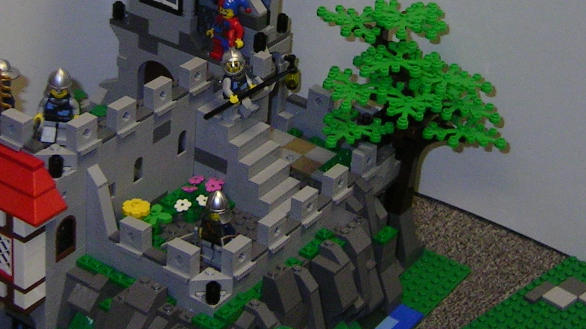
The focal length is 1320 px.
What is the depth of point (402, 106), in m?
0.77
